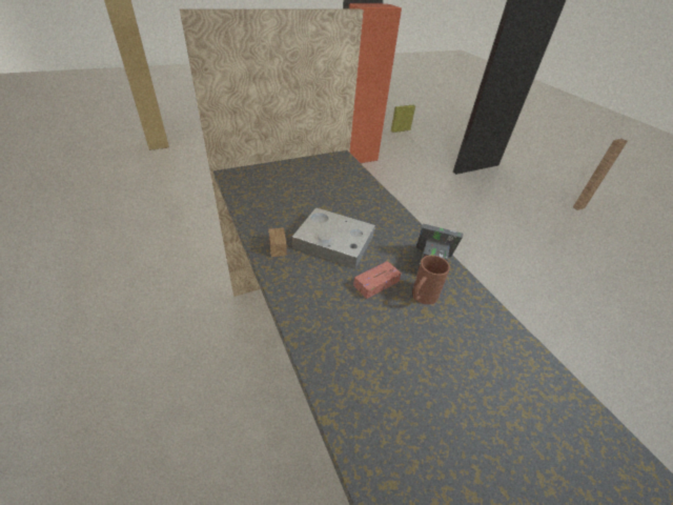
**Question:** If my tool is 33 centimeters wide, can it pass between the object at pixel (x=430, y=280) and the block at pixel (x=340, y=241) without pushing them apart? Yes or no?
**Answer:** no

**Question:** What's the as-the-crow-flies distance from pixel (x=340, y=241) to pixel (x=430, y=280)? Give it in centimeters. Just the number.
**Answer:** 28

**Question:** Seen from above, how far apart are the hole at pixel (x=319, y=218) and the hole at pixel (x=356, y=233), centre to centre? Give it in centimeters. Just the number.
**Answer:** 12

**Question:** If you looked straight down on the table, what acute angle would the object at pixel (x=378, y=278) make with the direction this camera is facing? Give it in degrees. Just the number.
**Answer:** 51

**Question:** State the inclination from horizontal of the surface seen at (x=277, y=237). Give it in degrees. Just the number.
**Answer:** 0

